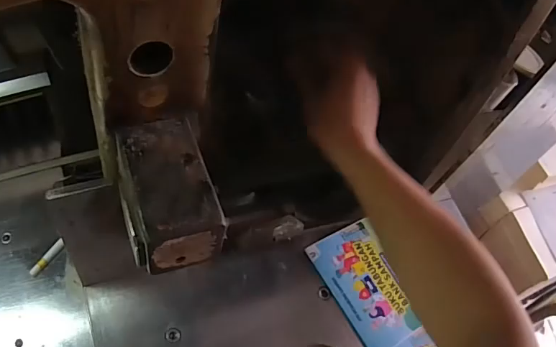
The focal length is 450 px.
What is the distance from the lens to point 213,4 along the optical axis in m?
0.285

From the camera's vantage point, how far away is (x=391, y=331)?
0.484 metres

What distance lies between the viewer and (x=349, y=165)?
0.417 meters

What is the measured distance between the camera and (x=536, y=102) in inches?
17.85

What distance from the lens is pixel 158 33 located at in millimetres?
288

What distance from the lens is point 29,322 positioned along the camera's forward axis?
404 millimetres

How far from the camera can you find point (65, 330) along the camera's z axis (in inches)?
16.15

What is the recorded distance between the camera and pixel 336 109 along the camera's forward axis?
0.432 m

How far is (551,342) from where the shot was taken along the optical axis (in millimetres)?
1354
